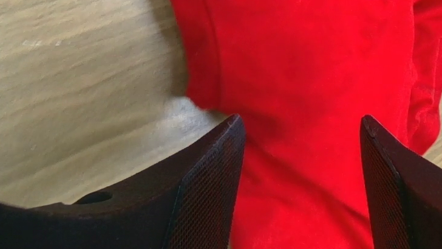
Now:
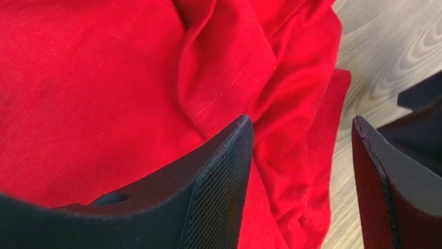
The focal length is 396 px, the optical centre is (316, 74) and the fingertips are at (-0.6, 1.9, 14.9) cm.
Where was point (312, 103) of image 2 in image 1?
out of view
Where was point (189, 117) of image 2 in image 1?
out of view
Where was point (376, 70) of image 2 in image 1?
out of view
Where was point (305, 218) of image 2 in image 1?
[424, 119]
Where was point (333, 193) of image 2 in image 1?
out of view
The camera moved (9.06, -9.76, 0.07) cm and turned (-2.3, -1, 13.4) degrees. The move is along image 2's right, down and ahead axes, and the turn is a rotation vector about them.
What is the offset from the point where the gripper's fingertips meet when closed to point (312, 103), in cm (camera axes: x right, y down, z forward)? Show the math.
Match in image 1: out of view, so can't triangulate
Depth ~ 26.3 cm
Right of the camera = (x - centre x) * depth / focal length = (312 - 316) * 26.3 / 396 = -0.3 cm
Down from the camera = (y - centre y) * depth / focal length = (103 - 74) * 26.3 / 396 = 1.9 cm
Offset = (right, down, depth) - fingertips = (-0.3, 1.9, 26.3) - (-0.6, 1.9, 14.9) = (0.3, 0.0, 11.4) cm
Between the fingers? no
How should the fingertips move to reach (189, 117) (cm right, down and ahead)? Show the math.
Match in image 1: out of view, so can't triangulate
Depth ~ 19.8 cm
Right of the camera = (x - centre x) * depth / focal length = (189 - 316) * 19.8 / 396 = -6.3 cm
Down from the camera = (y - centre y) * depth / focal length = (117 - 74) * 19.8 / 396 = 2.1 cm
Offset = (right, down, depth) - fingertips = (-6.3, 2.1, 19.8) - (-0.6, 1.9, 14.9) = (-5.7, 0.2, 4.9) cm
Between the fingers? no
